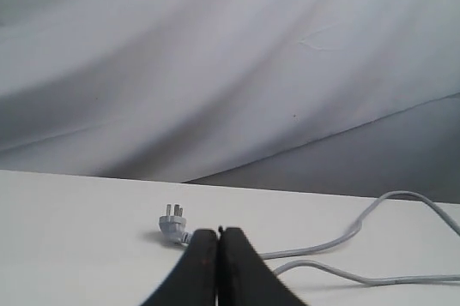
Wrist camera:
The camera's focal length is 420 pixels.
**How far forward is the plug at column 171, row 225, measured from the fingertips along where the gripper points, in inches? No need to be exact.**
15 in in the pointing direction.

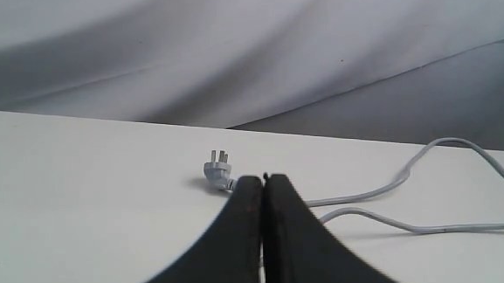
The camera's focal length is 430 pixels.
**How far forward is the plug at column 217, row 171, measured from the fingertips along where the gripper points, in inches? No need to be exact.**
14 in in the pointing direction.

